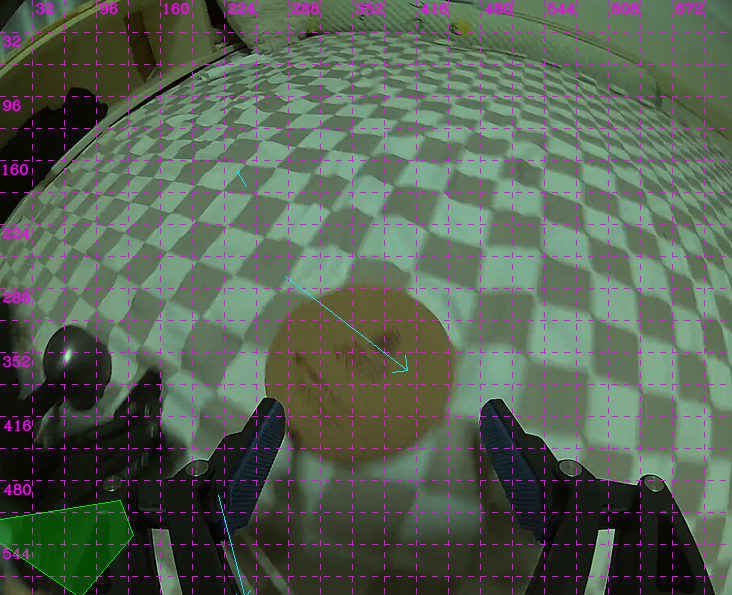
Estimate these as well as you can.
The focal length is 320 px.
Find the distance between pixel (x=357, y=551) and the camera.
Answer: 0.11 meters from the camera.
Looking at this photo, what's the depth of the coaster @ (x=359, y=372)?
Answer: Depth: 0.15 meters.
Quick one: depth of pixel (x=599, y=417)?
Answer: Approximately 0.12 meters.
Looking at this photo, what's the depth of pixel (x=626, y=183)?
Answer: Its depth is about 0.23 meters.
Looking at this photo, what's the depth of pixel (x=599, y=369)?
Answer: 0.14 meters.
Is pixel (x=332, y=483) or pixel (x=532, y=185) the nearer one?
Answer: Should be pixel (x=332, y=483).
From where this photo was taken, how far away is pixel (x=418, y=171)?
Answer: The depth is 0.24 meters.
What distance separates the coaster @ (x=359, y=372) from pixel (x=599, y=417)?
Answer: Roughly 0.13 meters in a straight line.
